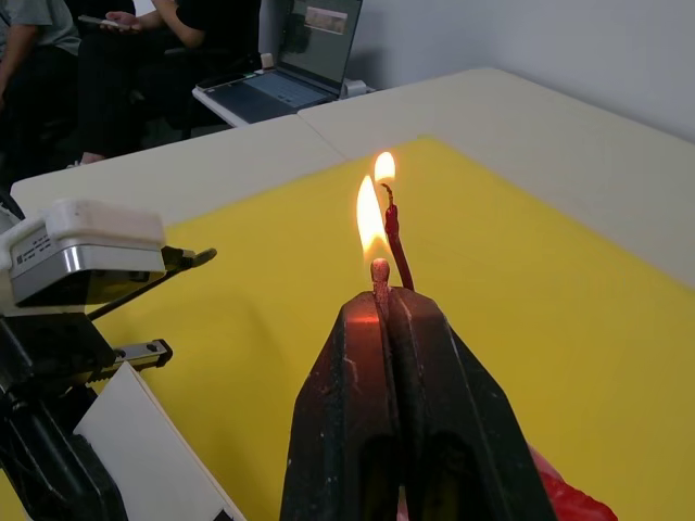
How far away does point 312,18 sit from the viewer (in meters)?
1.06

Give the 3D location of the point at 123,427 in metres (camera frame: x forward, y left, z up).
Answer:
(0.161, 0.085, -0.064)

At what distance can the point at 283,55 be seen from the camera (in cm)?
119.7

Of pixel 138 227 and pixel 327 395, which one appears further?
pixel 138 227

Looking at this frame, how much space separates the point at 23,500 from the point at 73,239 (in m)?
0.10

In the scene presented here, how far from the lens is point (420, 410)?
0.06m

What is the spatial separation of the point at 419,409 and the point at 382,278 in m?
0.04

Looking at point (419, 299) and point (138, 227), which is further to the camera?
point (138, 227)

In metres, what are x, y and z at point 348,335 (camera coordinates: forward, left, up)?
(0.074, 0.000, -0.013)

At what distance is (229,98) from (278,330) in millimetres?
938

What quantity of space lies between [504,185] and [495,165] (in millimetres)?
52

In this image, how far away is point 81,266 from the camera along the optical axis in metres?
0.16

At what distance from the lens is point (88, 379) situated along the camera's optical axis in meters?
0.18

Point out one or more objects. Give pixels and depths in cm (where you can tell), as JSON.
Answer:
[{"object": "thin wavy candle", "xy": [395, 240]}, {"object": "burning match", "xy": [379, 274], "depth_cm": 10.0}]

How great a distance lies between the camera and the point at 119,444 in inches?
6.25

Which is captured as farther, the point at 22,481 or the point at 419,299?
the point at 22,481

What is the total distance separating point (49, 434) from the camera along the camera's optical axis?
0.516 feet

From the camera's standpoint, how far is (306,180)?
1.503 feet
